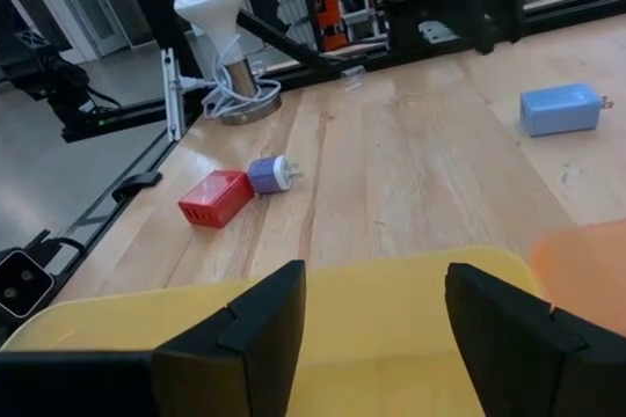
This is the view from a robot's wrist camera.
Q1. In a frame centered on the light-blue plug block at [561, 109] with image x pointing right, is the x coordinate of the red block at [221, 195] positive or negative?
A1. negative

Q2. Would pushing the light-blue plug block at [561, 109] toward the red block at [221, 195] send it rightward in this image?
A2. no

